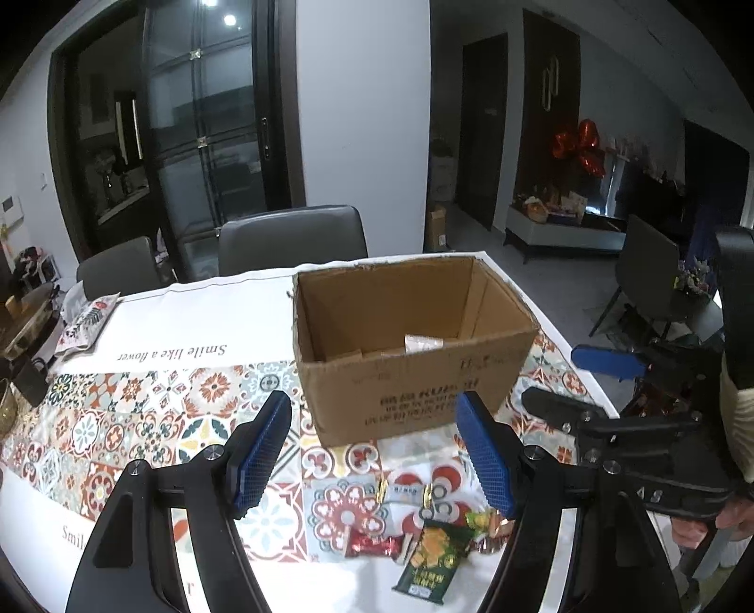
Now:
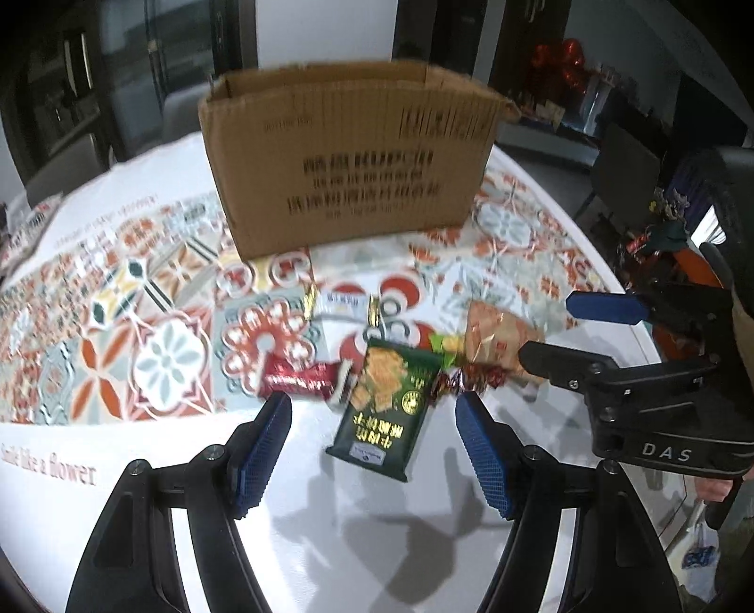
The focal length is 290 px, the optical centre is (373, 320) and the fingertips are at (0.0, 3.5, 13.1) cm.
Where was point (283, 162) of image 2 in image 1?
[365, 400]
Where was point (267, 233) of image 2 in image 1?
[346, 435]
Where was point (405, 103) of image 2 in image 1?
[462, 355]
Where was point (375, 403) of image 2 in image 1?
[426, 562]
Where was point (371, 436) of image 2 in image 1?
[422, 582]
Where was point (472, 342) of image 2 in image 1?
[494, 522]
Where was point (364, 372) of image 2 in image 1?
[420, 544]
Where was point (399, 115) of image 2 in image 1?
[456, 363]
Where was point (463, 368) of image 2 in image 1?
[487, 537]
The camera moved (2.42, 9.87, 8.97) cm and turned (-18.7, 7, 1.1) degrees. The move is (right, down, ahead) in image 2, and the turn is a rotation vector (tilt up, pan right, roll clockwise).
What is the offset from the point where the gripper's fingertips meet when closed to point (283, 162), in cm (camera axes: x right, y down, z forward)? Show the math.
Match in image 1: (365, 400)
Lens distortion: too large to triangulate
Depth by eye ~ 17.6 cm
Right of the camera ~ -6.4 cm
Down from the camera ~ -11.1 cm
Offset = (right, down, depth) - fingertips = (-6.4, -11.1, 17.6) - (0.0, 3.5, 13.1) = (-6.4, -14.6, 4.5) cm
Would the fingertips close on that exact spot? no
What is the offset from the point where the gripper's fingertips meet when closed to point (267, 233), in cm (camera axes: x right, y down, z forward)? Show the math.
Match in image 1: (346, 435)
Lens distortion: too large to triangulate
Depth by eye ~ 22.8 cm
Right of the camera ~ -9.1 cm
Down from the camera ~ -7.5 cm
Offset = (right, down, depth) - fingertips = (-9.1, -7.5, 22.8) - (0.0, 3.5, 13.1) = (-9.1, -11.0, 9.7) cm
Would the fingertips close on that exact spot? no
